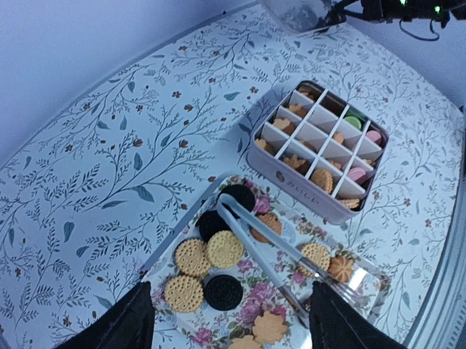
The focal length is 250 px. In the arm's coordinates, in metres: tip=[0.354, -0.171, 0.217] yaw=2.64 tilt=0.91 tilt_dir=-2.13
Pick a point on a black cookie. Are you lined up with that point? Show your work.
Black cookie: at (223, 290)
Going straight down, the gripper lands at: (220, 289)
Offset right in the picture: about 0.004 m
Offset up in the picture: about -0.001 m
Picture right, in the arm's axes = (cos(yaw), sin(yaw)) = (cos(2.64), sin(2.64)) = (-0.877, 0.481)
Picture up, in the arm's axes = (-sin(yaw), cos(yaw)) = (-0.481, -0.877)
Move = offset right * picture right + offset up * picture up = 0.004 * (-0.877, 0.481) + (-0.001) * (-0.481, -0.877) = (-0.003, 0.003) m
Goal = tip + move = (0.354, -0.171) + (-0.003, 0.003) = (0.351, -0.168) m
Distance to move = sqrt((-0.003)^2 + 0.003^2) = 0.004 m
Lined up (within 0.02 m)? 0.004 < 0.02, so yes
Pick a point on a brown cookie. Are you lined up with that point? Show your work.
Brown cookie: at (269, 219)
Going straight down, the gripper lands at: (220, 289)
Offset right in the picture: about 0.065 m
Offset up in the picture: about 0.092 m
Picture right, in the arm's axes = (cos(yaw), sin(yaw)) = (cos(2.64), sin(2.64)) = (-0.877, 0.481)
Picture up, in the arm's axes = (-sin(yaw), cos(yaw)) = (-0.481, -0.877)
Move = offset right * picture right + offset up * picture up = 0.065 * (-0.877, 0.481) + 0.092 * (-0.481, -0.877) = (-0.101, -0.049) m
Goal = tip + move = (0.354, -0.171) + (-0.101, -0.049) = (0.253, -0.220) m
Distance to move = sqrt((-0.101)^2 + (-0.049)^2) = 0.112 m
Lined up (within 0.02 m)? 0.112 >= 0.02, so no
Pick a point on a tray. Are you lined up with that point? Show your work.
Tray: at (209, 327)
Going straight down, the gripper lands at: (220, 289)
Offset right in the picture: about -0.014 m
Offset up in the picture: about -0.050 m
Picture right, in the arm's axes = (cos(yaw), sin(yaw)) = (cos(2.64), sin(2.64)) = (-0.877, 0.481)
Picture up, in the arm's axes = (-sin(yaw), cos(yaw)) = (-0.481, -0.877)
Move = offset right * picture right + offset up * picture up = -0.014 * (-0.877, 0.481) + (-0.050) * (-0.481, -0.877) = (0.036, 0.037) m
Goal = tip + move = (0.354, -0.171) + (0.036, 0.037) = (0.390, -0.134) m
Distance to move = sqrt(0.036^2 + 0.037^2) = 0.052 m
Lined up (within 0.02 m)? 0.052 >= 0.02, so no
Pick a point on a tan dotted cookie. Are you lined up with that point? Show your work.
Tan dotted cookie: at (183, 292)
Going straight down, the gripper lands at: (220, 289)
Offset right in the picture: about -0.044 m
Offset up in the picture: about -0.005 m
Picture right, in the arm's axes = (cos(yaw), sin(yaw)) = (cos(2.64), sin(2.64)) = (-0.877, 0.481)
Picture up, in the arm's axes = (-sin(yaw), cos(yaw)) = (-0.481, -0.877)
Move = offset right * picture right + offset up * picture up = -0.044 * (-0.877, 0.481) + (-0.005) * (-0.481, -0.877) = (0.041, -0.017) m
Goal = tip + move = (0.354, -0.171) + (0.041, -0.017) = (0.395, -0.188) m
Distance to move = sqrt(0.041^2 + (-0.017)^2) = 0.044 m
Lined up (within 0.02 m)? 0.044 >= 0.02, so no
